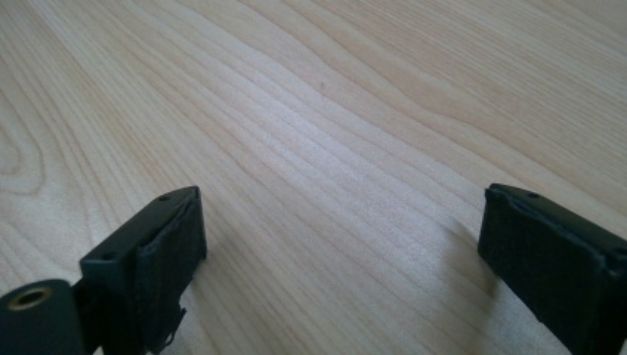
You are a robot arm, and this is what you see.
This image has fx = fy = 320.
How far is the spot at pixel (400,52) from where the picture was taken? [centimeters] 14.2 centimeters
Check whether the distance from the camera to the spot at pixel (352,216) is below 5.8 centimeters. no
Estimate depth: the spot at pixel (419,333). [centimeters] 9.0 centimeters
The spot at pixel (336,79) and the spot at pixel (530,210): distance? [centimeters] 8.9 centimeters
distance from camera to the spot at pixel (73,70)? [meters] 0.136 meters
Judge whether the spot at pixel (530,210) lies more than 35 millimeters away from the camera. yes
